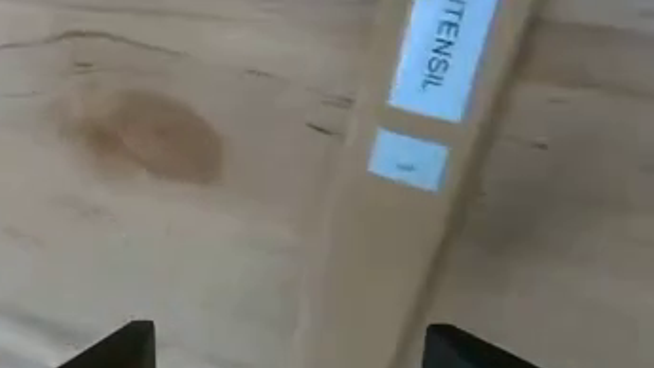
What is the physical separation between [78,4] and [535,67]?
9.1cm

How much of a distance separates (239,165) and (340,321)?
39mm

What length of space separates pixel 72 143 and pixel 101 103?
0.01 m

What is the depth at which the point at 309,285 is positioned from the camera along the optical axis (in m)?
0.13

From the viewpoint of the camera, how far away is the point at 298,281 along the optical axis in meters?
0.13

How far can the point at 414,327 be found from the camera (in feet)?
0.42

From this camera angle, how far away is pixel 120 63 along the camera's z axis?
13.0 cm

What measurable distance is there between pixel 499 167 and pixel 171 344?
84 millimetres

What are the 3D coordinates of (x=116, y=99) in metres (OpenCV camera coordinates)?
(-0.046, -0.019, 0.132)

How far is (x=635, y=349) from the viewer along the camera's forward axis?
118mm

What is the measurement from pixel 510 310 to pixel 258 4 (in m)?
0.08

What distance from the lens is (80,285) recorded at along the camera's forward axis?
0.15 m

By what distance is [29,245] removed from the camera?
147 mm

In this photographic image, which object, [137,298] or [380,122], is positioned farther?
[137,298]

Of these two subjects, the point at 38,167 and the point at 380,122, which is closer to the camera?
the point at 380,122

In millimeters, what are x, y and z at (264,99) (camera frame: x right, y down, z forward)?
(-13, -17, 124)

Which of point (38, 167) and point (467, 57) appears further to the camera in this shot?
point (38, 167)

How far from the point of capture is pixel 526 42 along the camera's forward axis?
11.1 centimetres

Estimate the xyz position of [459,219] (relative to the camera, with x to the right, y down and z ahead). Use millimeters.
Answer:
(25, 7, 120)

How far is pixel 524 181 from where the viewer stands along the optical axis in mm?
116

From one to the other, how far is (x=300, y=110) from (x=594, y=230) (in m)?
0.06
